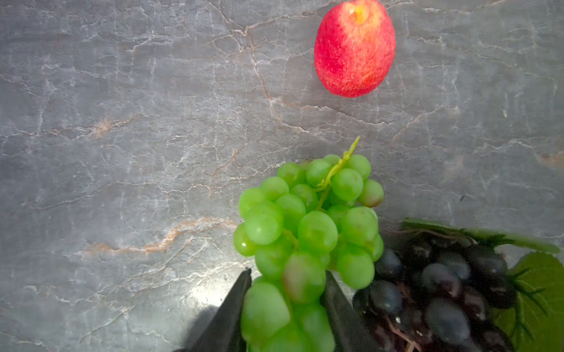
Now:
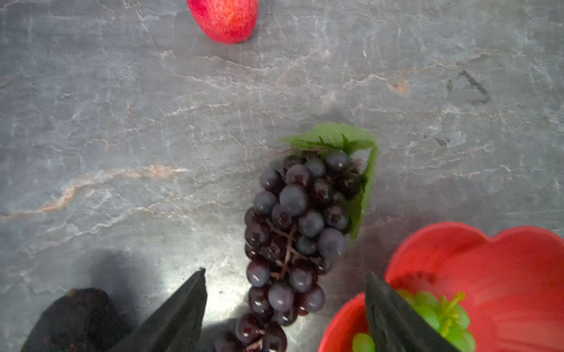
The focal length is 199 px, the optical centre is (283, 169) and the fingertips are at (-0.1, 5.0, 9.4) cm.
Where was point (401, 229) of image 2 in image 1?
out of view
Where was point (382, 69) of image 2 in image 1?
[528, 134]
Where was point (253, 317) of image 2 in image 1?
out of view
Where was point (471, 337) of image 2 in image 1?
out of view
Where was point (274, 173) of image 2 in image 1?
[395, 257]
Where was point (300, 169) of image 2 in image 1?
[445, 273]
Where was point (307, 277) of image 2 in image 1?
out of view
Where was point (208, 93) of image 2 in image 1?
[315, 147]
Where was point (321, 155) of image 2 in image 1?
[459, 246]
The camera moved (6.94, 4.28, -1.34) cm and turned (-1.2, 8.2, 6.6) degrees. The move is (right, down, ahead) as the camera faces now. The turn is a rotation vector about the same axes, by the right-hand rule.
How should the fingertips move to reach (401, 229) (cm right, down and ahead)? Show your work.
Same point in image 1: out of view, so can't triangulate
Depth by eye ≈ 18.7 cm
Right of the camera ≈ 11.1 cm
Down from the camera ≈ 5.3 cm
From the fingertips = (right, down, depth) − fingertips = (11.1, 5.3, 18.7) − (-0.1, 5.0, 9.4) = (11.2, 0.3, 9.3) cm
Would the fingertips close on that exact spot? no
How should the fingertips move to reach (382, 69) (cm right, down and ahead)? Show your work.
Same point in image 1: (528, 134)
Lens distortion: small
Corrected for the turn = (528, 134) rotated by (1.2, -8.2, -6.6) degrees = (463, 112)
Parallax in x = 463 − 382 = 81 px
Pixels from centre = 463 − 283 = 180 px
Depth = (focal length × move right − pixels from centre × move ahead) ÷ parallax = (199 × 6.94 − 180 × (-1.34)) ÷ 81 = (1381.06 − (-241.2)) ÷ 81 = 1622.26 ÷ 81 = 20.0 cm
Right of the camera ≈ 10.0 cm
Down from the camera ≈ -9.5 cm
From the fingertips = (right, down, depth) − fingertips = (10.0, -9.5, 20.0) − (-0.1, 5.0, 9.4) = (10.1, -14.5, 10.6) cm
Would the fingertips close on that exact spot? no
